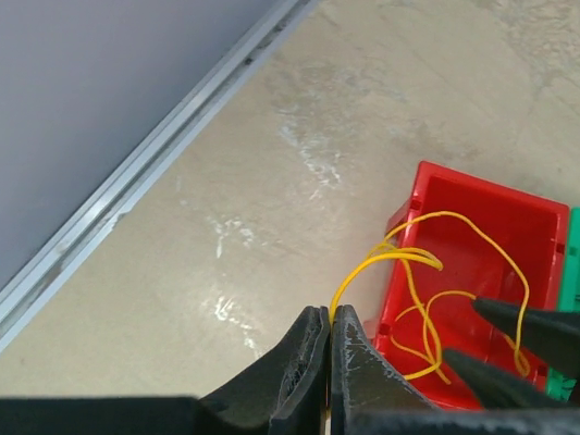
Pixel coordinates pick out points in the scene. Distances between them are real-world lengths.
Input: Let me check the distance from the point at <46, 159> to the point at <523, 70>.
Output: 42.5 cm
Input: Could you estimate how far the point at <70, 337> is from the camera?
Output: 37.3 cm
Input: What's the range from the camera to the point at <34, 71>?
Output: 30.8 cm
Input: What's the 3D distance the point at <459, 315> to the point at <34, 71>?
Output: 34.8 cm
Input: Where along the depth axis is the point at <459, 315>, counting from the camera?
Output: 37.7 cm
